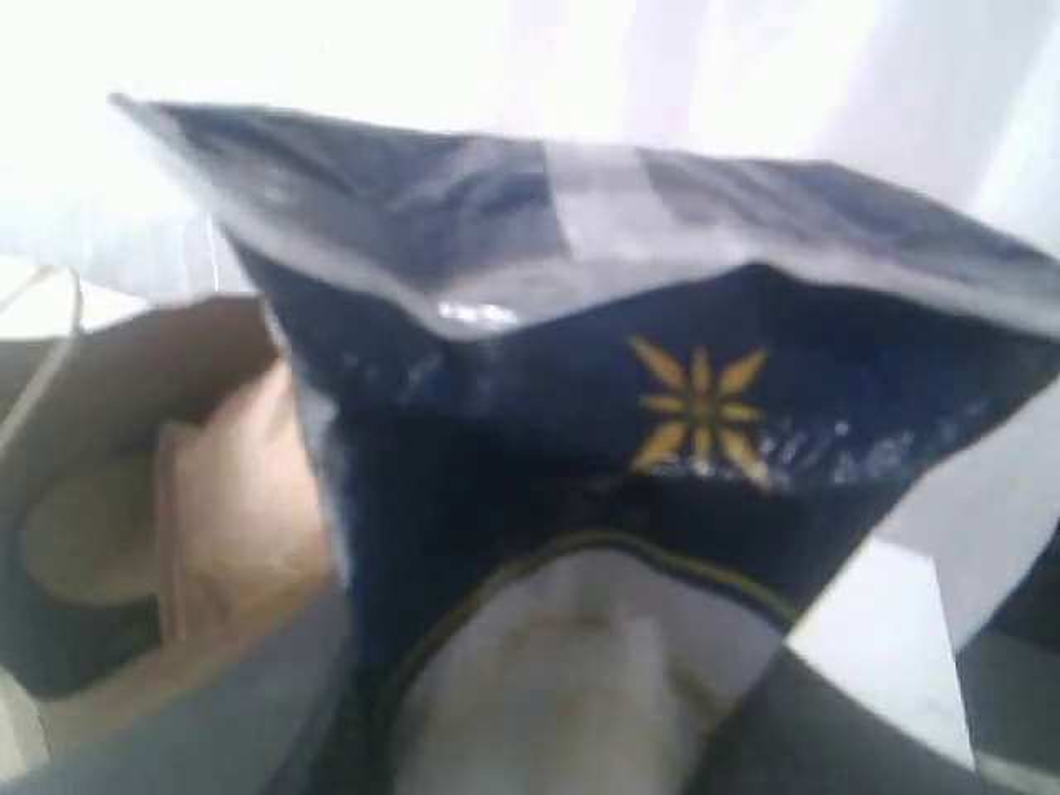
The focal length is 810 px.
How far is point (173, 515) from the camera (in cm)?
41.6
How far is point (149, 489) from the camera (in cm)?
42.2
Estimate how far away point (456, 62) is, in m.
0.68
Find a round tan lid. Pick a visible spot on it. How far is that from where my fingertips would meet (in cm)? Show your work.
Where the fingertips would meet: pixel (523, 575), depth ≈ 12.0 cm
Round tan lid: pixel (77, 530), depth ≈ 38.1 cm
Forward = object depth - fingertip depth = 38.1 - 12.0 = 26.1 cm
Right of the fingertips ≈ -20.8 cm
Down from the fingertips ≈ 4.8 cm
Distance = √(forward² + right² + down²) = √(26.1² + (-20.8)² + 4.8²) = 33.7 cm
